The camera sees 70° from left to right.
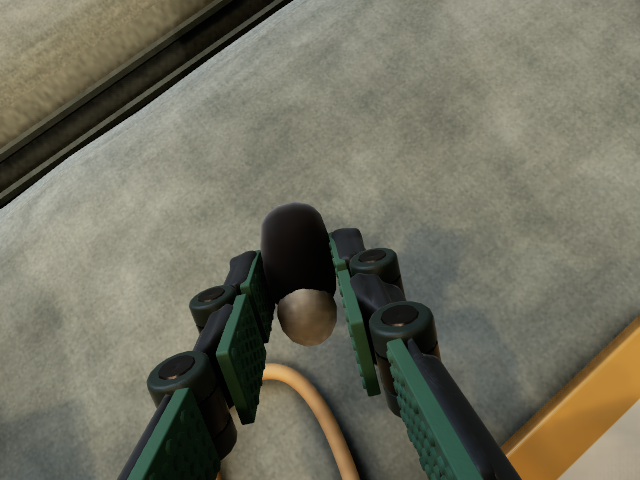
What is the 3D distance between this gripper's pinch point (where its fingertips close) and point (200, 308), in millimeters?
40

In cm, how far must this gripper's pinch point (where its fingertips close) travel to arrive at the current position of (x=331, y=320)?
1.6

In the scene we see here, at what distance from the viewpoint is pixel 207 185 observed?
26.5cm

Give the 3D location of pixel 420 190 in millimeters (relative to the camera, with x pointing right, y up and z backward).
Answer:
(56, 27, -252)

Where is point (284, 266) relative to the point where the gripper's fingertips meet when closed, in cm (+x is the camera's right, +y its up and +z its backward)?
(-0.6, 0.9, 0.1)

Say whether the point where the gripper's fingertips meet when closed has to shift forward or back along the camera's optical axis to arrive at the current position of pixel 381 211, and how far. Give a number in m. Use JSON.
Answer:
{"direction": "forward", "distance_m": 0.082}

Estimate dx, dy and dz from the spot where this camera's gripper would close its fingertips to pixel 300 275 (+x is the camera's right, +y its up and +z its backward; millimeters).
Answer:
(0, 5, 2)

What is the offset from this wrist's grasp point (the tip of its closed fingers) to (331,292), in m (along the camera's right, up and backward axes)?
(0.011, -0.002, -0.006)

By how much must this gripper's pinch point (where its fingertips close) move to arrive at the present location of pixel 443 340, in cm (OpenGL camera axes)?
(7.0, -3.3, -6.2)

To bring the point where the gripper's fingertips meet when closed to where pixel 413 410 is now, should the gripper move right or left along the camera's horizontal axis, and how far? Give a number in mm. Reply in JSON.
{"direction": "right", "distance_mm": 25}

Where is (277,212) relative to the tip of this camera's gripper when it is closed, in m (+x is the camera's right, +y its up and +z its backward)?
(-0.010, 0.029, -0.007)

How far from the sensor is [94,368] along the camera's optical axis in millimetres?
246

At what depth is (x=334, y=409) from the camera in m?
0.23

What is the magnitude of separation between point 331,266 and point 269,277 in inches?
0.95

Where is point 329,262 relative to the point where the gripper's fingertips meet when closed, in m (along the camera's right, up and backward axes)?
(0.011, 0.010, -0.005)

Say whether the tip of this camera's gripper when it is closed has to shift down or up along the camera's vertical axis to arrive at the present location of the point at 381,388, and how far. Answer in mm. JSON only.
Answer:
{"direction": "down", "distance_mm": 56}

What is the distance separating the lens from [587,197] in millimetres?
242

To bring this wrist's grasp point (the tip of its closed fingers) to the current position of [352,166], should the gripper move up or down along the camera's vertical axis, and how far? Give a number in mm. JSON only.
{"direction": "up", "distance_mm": 60}

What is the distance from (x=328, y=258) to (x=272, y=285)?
0.078ft

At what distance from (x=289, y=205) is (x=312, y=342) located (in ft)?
0.18
